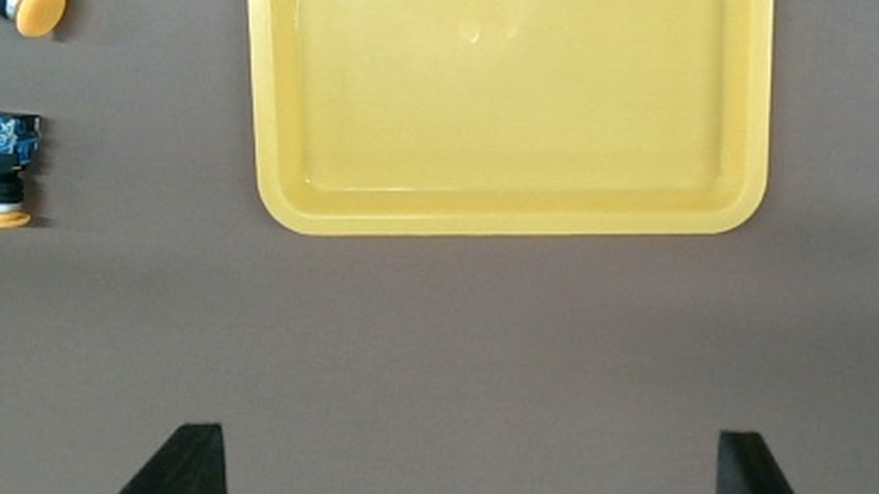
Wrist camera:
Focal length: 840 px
Prompt: How far left or right, up or down, and forward or back must the fingertips move to reach the yellow tray at (512, 11), in cm? Count right and down and forward as positive.
Response: (0.0, -10.1, 41.0)

